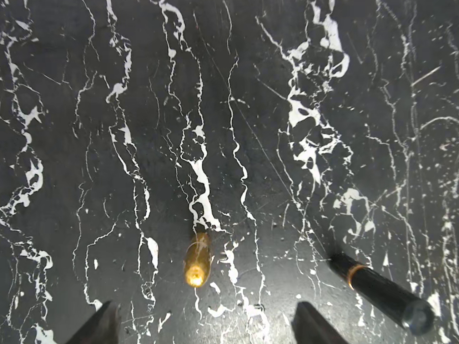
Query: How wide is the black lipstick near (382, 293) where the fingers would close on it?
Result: 1.9 cm
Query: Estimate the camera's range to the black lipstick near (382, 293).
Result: 15.4 cm
